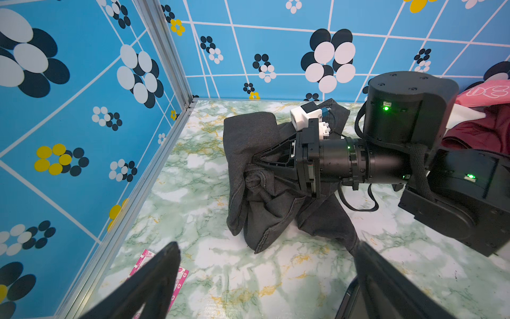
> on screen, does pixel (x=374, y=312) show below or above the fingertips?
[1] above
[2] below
[2] below
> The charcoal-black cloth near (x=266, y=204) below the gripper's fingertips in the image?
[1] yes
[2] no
[2] no
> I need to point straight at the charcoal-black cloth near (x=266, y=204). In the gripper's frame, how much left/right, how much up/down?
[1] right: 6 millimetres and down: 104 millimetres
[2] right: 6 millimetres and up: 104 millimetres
[1] right: 6 millimetres and down: 104 millimetres
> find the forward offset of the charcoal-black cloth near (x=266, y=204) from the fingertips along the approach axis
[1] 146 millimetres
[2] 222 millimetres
[1] 146 millimetres
